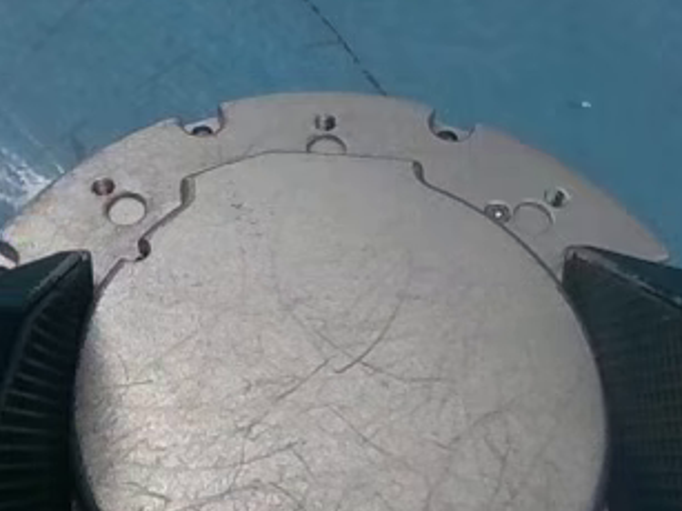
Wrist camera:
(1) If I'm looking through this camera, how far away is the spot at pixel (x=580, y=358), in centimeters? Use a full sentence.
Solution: The spot at pixel (x=580, y=358) has a depth from the camera of 9.5 cm.
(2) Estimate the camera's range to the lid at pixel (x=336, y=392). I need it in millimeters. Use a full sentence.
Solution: The lid at pixel (x=336, y=392) appears at a camera distance of 91 mm.
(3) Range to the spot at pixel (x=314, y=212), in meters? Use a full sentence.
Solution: The camera sees the spot at pixel (x=314, y=212) at a depth of 0.104 m.
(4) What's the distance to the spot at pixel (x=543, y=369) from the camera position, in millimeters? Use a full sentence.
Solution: The distance from the camera to the spot at pixel (x=543, y=369) is 94 mm.
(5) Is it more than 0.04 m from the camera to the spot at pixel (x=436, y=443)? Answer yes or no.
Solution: yes
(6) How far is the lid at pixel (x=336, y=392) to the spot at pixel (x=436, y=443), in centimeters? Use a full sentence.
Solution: Measured point to point, the lid at pixel (x=336, y=392) and the spot at pixel (x=436, y=443) are 1.1 cm apart.
